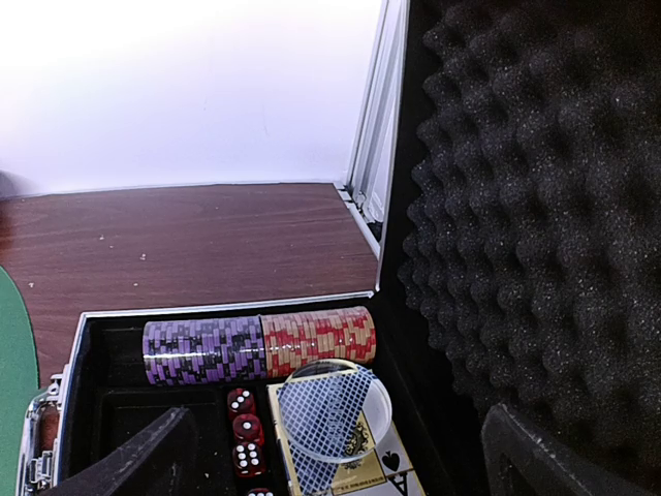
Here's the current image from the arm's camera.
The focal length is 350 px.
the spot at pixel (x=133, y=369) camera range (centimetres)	18
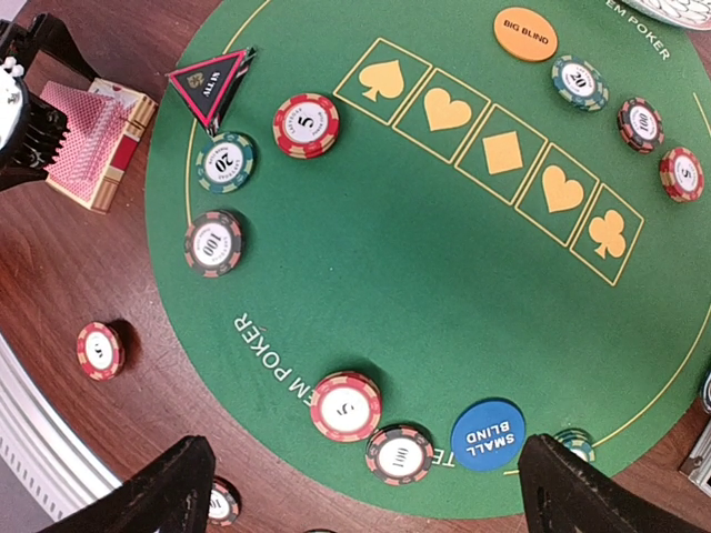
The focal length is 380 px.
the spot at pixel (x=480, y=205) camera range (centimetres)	22
